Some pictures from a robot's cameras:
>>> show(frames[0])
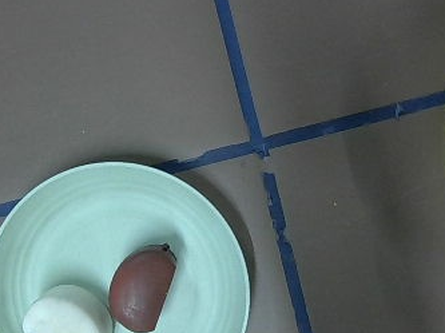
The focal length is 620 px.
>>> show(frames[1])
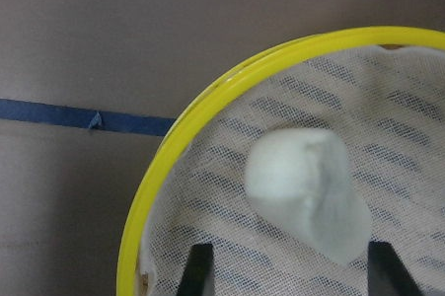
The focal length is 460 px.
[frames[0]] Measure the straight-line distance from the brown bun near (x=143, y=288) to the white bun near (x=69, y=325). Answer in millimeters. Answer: 62
